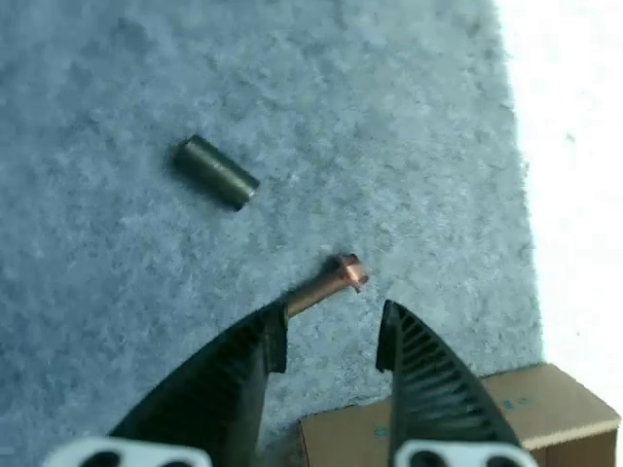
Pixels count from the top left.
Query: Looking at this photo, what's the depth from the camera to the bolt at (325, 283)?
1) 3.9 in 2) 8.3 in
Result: 2
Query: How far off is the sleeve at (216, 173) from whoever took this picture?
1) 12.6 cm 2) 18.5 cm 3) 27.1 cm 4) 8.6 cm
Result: 2
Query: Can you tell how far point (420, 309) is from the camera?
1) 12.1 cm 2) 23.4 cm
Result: 2
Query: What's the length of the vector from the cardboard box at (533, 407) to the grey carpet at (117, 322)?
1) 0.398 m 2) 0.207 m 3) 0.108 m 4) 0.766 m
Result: 2
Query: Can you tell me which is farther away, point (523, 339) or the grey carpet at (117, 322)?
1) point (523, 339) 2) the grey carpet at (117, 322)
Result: 1
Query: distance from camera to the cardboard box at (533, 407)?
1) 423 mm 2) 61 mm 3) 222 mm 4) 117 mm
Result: 3
